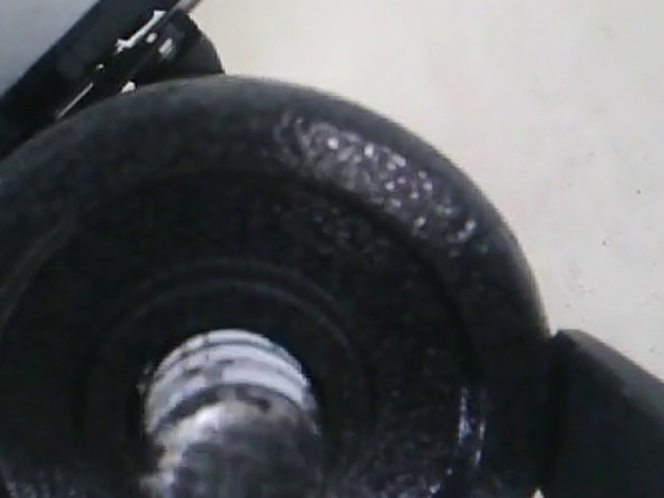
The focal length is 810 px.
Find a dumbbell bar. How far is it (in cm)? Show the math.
Location: (232, 442)
Edge pixels: (147, 449), (327, 454)
Apparent size = sqrt((327 - 147)^2 + (454 - 449)^2) = 180 px
Physical size ≈ 1.8 cm
Depth = focal length * physical size / apparent size = 810 * 1.8 / 180 = 8.1 cm
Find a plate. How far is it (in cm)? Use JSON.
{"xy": [366, 219], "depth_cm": 9.3}
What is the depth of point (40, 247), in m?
0.09
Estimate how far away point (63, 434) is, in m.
0.10
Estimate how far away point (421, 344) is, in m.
0.10
